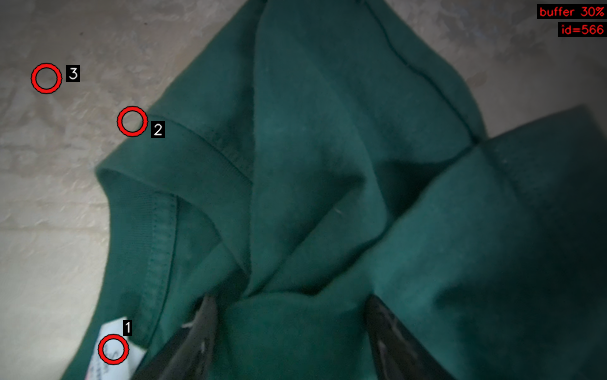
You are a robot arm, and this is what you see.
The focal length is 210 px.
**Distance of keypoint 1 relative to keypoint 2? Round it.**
9 centimetres

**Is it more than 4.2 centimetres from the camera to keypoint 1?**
yes

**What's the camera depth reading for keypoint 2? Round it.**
10 centimetres

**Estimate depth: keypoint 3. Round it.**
10 centimetres

